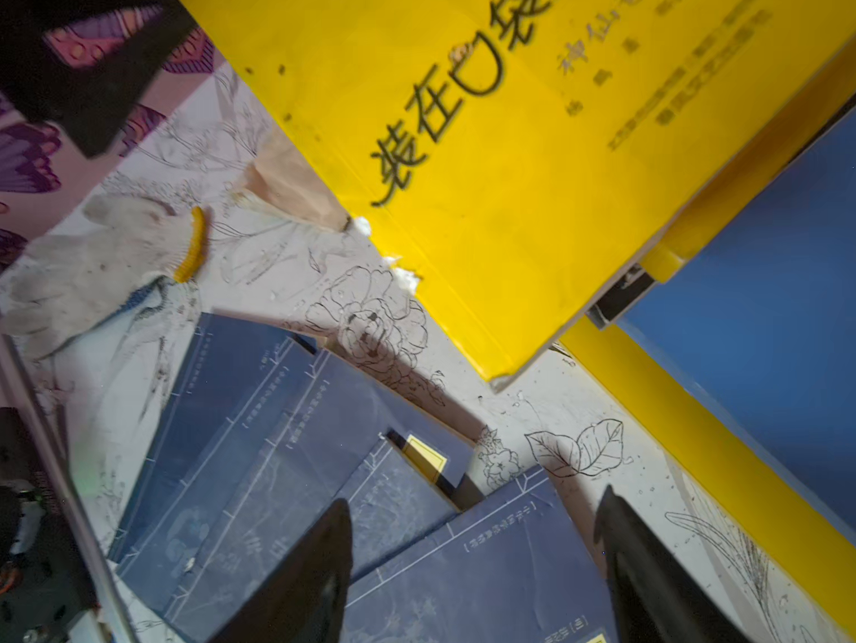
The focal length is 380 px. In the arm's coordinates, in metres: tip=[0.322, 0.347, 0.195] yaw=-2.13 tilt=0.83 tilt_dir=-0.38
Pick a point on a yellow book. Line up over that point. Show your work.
Yellow book: at (516, 116)
Going straight down, the gripper lands at: (517, 479)
Error right in the image ≈ 0.017 m
Error up in the image ≈ 0.082 m
Image right, in the arm's axes = (cos(yaw), sin(yaw)) = (cos(-2.13), sin(-2.13)) = (-0.531, -0.848)
Image up, in the arm's axes = (-sin(yaw), cos(yaw)) = (0.848, -0.531)
Move = error right * image right + error up * image up = 0.017 * (-0.531, -0.848) + 0.082 * (0.848, -0.531) = (0.061, -0.058) m
Goal = tip + move = (0.322, 0.347) + (0.061, -0.058) = (0.383, 0.289) m
Length of the move = sqrt(0.061^2 + (-0.058)^2) = 0.084 m
Lined up already (within 0.02 m)? 0.084 >= 0.02, so no
